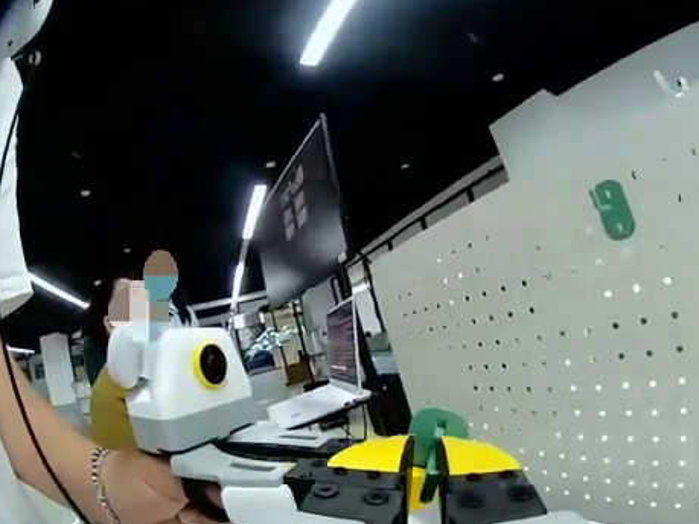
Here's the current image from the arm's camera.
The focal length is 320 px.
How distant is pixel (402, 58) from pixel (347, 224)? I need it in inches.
79.6 in
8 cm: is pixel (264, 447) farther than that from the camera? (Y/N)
Y
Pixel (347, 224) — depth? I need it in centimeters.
66.9 cm
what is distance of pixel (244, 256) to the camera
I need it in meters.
4.807 m
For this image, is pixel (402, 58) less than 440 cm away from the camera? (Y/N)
Y
